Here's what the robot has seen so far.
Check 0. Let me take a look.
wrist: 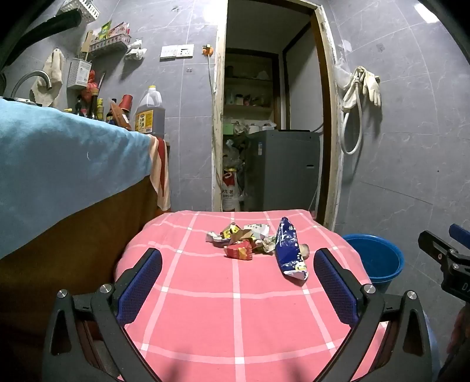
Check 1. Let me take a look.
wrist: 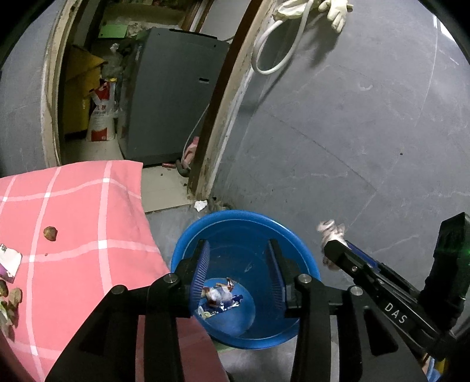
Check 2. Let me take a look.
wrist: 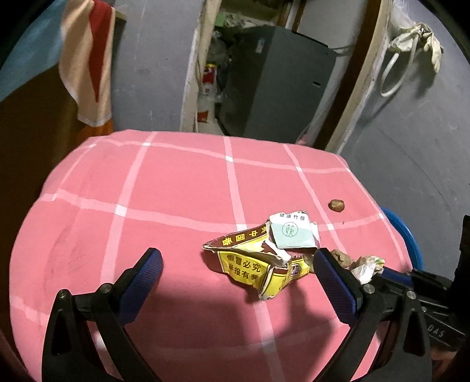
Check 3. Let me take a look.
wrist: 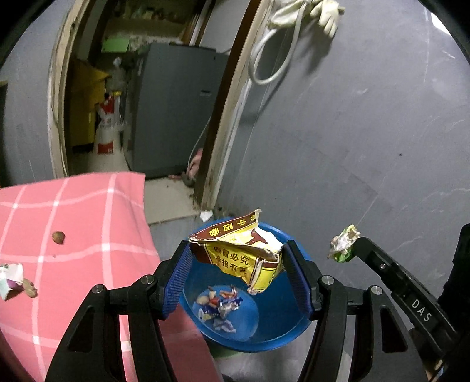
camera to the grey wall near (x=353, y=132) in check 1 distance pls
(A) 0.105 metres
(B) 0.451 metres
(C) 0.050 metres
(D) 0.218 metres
B
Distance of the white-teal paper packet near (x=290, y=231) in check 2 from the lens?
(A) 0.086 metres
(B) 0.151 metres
B
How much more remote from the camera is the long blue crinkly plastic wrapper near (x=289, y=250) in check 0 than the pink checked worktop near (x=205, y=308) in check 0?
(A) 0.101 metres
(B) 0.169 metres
A
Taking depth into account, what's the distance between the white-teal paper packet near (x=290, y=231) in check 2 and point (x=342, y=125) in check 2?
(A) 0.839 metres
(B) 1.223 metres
A
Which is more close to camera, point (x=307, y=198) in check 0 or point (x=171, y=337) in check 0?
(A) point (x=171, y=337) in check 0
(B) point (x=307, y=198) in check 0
A
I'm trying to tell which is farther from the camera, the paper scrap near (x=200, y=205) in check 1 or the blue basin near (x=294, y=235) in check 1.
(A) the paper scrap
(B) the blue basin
A
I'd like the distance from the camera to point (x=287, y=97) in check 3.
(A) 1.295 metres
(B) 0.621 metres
B
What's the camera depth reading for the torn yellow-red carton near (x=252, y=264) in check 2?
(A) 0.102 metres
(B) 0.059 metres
A
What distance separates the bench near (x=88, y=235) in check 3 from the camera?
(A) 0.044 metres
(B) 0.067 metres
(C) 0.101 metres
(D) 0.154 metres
D
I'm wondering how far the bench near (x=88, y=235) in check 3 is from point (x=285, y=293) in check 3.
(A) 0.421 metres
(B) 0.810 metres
A
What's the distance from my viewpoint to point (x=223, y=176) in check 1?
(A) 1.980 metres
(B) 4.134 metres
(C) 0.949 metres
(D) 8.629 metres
C
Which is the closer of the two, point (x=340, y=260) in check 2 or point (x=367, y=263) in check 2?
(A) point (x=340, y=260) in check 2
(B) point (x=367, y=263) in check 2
B
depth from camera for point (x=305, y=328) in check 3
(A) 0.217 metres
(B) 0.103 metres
A
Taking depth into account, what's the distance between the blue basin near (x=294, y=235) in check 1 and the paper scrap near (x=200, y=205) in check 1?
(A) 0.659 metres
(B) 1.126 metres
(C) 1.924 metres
A
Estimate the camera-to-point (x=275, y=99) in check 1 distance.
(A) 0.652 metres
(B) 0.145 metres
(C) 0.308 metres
A
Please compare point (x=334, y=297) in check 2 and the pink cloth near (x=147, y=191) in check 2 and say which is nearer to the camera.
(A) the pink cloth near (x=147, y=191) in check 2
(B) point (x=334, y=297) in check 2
B
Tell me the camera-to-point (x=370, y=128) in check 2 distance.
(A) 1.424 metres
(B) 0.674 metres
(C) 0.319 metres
B
